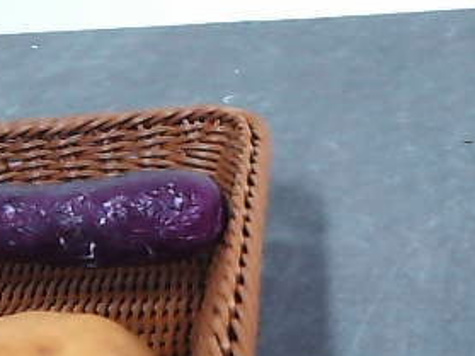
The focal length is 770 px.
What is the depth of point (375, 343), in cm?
33.0
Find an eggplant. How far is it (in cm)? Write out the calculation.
Pixel: (140, 217)
Opposite edges: (33, 184), (36, 261)
Apparent size = sqrt((36 - 33)^2 + (261 - 184)^2) = 77 px
Physical size ≈ 3.2 cm
Depth = focal length * physical size / apparent size = 770 * 3.2 / 77 = 32.0 cm
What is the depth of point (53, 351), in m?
0.232
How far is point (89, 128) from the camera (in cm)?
37.9
